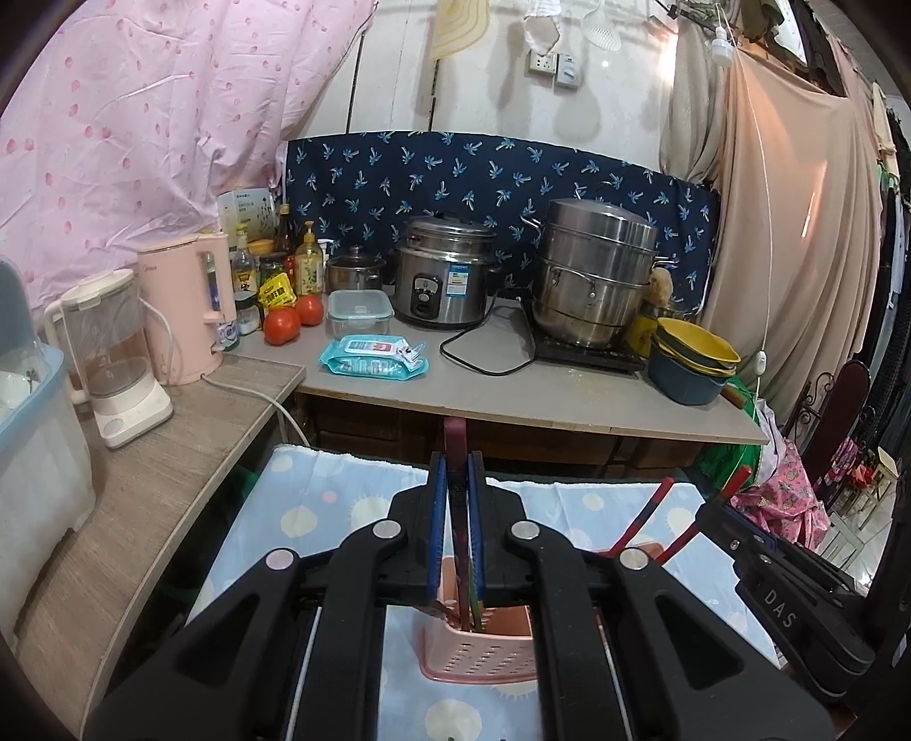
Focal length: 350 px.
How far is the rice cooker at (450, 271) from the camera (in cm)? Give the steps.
Physical size ≈ 21.8 cm
Opposite edges: (397, 266), (487, 276)
Size in the image = √((487 − 397)² + (276 − 266)²) = 91 px
Distance = focal length × physical size ÷ size in the image = 350 × 21.8 ÷ 91 = 83.8 cm
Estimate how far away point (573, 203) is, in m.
0.662
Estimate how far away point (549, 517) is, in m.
0.416
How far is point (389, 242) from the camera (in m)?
1.058
